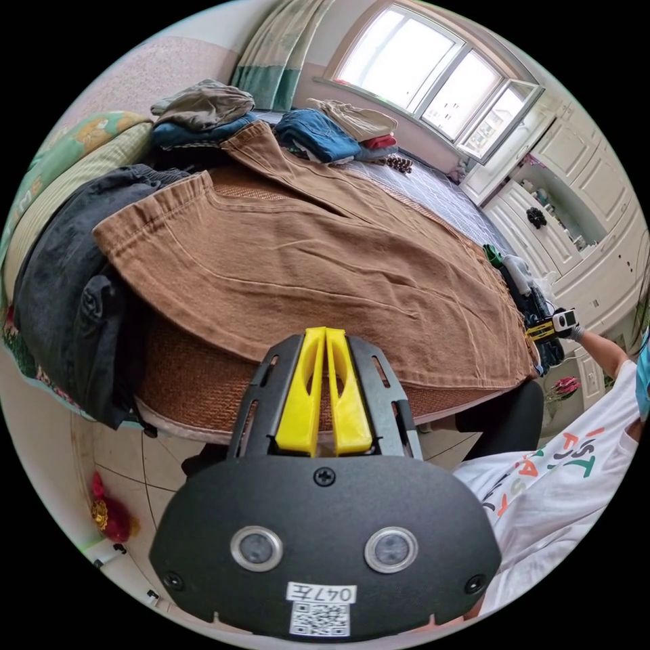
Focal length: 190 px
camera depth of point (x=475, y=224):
1515 mm
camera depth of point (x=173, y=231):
191 mm
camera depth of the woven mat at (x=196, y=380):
209 mm
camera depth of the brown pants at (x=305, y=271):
309 mm
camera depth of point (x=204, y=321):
194 mm
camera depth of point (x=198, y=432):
199 mm
